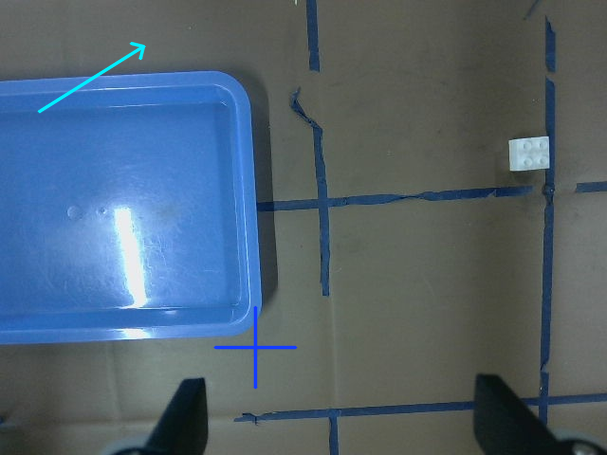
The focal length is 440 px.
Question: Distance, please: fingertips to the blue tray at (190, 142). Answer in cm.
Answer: 36cm.

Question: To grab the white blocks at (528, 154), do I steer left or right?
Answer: Right.

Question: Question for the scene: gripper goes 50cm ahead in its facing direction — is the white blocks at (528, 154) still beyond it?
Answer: No.

